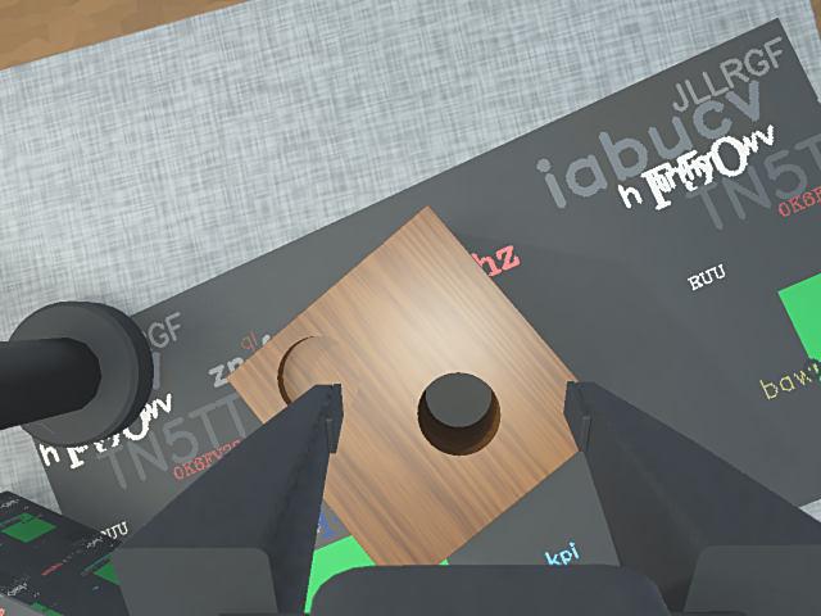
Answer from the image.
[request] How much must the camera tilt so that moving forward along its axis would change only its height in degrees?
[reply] 5 deg.
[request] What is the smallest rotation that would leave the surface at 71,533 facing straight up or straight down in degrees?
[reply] 90 deg.
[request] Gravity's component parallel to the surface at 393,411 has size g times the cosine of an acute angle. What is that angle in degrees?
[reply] 90 deg.
